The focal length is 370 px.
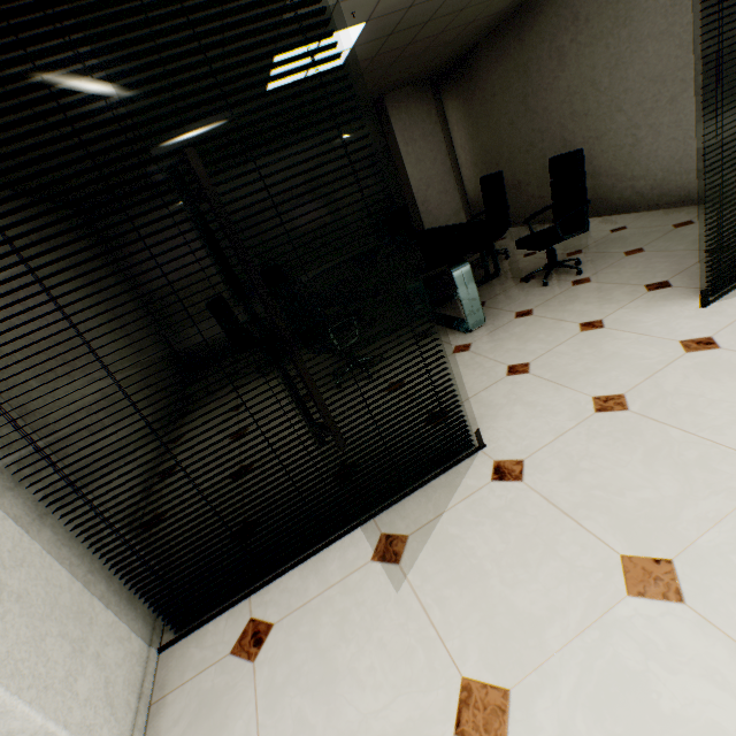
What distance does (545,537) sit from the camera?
62.8 inches

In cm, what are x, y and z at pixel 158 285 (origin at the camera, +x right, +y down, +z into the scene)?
(-373, -146, 654)

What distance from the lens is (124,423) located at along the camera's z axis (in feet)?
11.9

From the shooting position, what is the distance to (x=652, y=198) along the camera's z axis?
4.82 metres

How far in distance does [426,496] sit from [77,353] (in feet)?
11.4

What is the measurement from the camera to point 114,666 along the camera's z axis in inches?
61.7

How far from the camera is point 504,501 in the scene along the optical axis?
183cm

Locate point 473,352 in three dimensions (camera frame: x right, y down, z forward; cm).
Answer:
(95, -14, 334)

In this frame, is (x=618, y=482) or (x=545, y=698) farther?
(x=618, y=482)

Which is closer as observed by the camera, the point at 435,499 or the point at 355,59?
the point at 435,499

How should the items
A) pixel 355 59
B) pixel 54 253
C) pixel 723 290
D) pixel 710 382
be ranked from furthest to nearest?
pixel 355 59 → pixel 54 253 → pixel 723 290 → pixel 710 382

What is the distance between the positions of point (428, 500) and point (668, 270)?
3.09m

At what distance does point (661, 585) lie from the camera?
129 centimetres

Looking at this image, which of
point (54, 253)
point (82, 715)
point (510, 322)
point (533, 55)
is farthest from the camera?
point (533, 55)

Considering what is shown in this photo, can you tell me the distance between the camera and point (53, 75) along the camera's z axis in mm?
2453

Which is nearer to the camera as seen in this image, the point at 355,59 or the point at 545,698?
the point at 545,698

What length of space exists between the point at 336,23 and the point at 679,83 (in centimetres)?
376

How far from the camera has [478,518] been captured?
1809 mm

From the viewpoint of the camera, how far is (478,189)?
7.63m

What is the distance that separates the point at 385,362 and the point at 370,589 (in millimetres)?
2445

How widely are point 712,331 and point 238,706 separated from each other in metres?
3.26

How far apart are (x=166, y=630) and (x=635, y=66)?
6885 mm

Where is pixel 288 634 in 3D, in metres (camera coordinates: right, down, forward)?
(-0.36, 1.20, 1.66)
